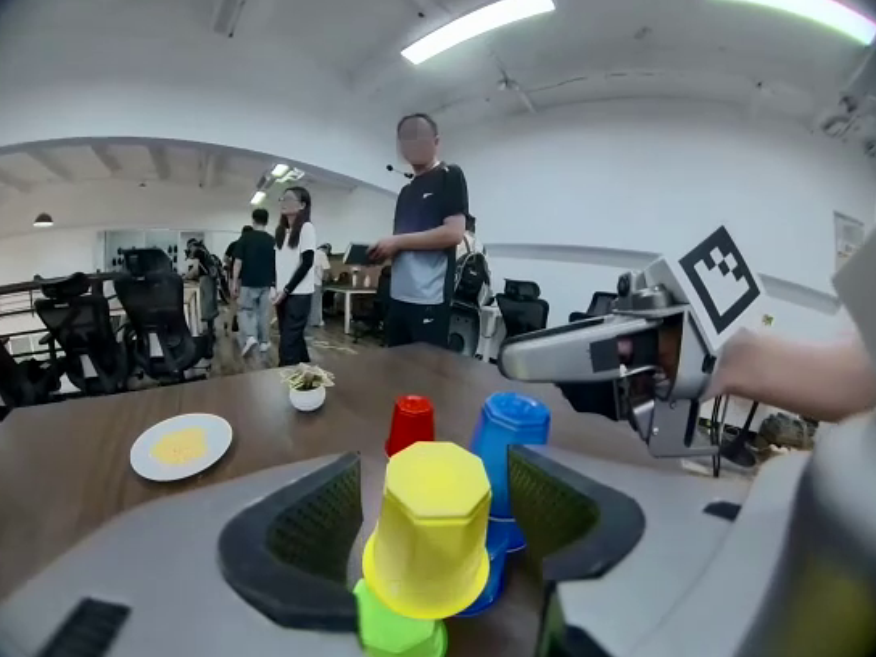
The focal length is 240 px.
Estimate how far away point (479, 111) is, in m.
2.35
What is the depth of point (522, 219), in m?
2.39
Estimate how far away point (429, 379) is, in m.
0.59
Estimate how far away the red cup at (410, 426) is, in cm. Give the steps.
Physical size ≈ 5.6 cm
Edges: (390, 426), (433, 426)
Size in the image = 433 - 390 = 43 px
Depth = focal length × physical size / size in the image = 240 × 5.6 / 43 = 31.3 cm
